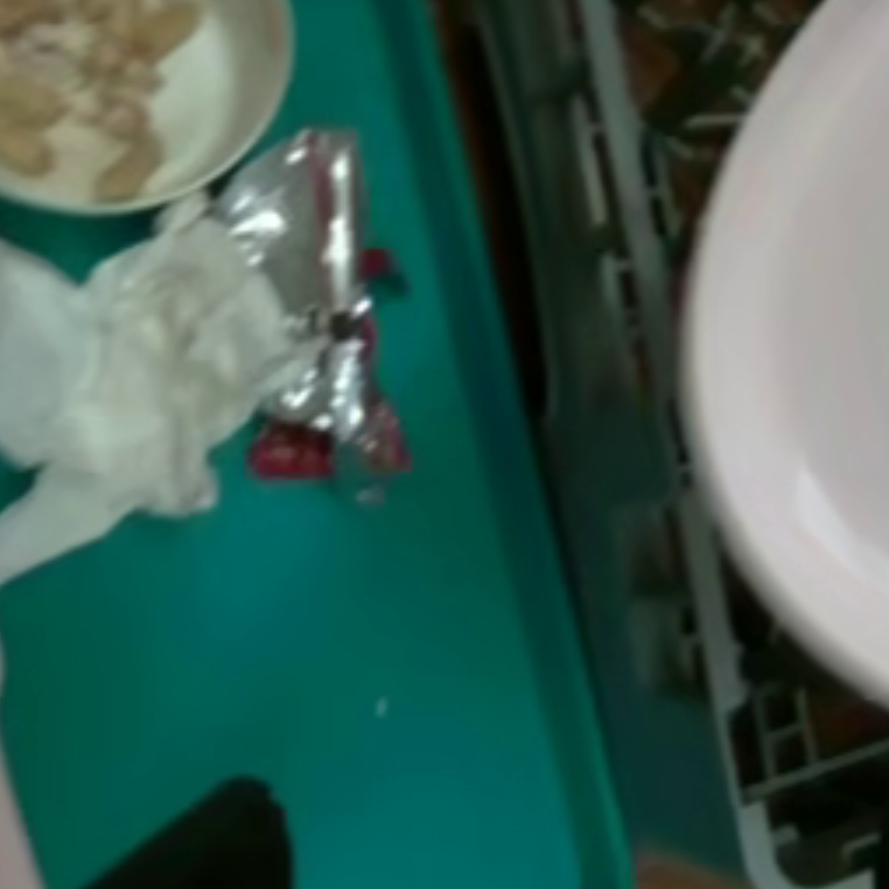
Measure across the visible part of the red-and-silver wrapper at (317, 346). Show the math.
Actual span ≈ 11.0 cm
Edge pixels: (289, 140), (335, 476)
Span in pixels = sqrt((335 - 289)^2 + (476 - 140)^2) = 339 px
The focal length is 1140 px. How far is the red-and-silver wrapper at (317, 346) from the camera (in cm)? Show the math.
Distance = focal length * actual span / span in pixels = 1140 * 11.0 / 339 = 37.0 cm
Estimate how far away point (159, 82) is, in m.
0.38
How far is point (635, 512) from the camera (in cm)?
36.7
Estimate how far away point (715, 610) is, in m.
0.34
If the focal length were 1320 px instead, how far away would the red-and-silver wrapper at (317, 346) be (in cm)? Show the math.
Distance = focal length * actual span / span in pixels = 1320 * 11.0 / 339 = 42.8 cm
